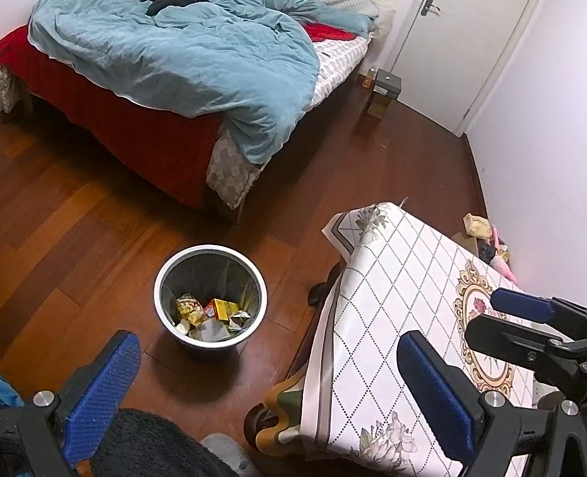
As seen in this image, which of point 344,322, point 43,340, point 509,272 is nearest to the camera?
point 344,322

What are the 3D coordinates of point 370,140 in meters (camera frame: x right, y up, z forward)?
(0.482, 0.603, 1.832)

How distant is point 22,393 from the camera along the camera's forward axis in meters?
0.529

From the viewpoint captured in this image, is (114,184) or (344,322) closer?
(344,322)

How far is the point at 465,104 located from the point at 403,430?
9.011ft

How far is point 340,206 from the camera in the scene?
1.349 metres

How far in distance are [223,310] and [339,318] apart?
0.321 metres

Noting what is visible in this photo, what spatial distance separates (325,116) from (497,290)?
1808 millimetres

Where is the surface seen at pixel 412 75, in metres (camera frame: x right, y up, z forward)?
(1.060, 1.401, 2.304)

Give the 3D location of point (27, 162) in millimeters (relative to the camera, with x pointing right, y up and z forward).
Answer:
(-1163, 345, 972)

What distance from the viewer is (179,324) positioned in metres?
0.729

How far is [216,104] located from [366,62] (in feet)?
7.233

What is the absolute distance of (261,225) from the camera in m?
1.153

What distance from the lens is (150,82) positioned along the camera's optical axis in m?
0.721

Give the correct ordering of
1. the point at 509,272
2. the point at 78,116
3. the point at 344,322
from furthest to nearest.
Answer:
the point at 509,272, the point at 78,116, the point at 344,322

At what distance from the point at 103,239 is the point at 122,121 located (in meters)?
0.404

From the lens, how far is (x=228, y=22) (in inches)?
42.84

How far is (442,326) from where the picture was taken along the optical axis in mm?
570

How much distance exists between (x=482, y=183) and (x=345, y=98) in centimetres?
115.1

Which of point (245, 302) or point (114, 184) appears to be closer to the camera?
point (245, 302)

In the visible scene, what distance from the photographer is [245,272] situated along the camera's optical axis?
72.5 cm

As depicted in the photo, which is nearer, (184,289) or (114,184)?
(184,289)

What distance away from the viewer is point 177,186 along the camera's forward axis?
0.965m
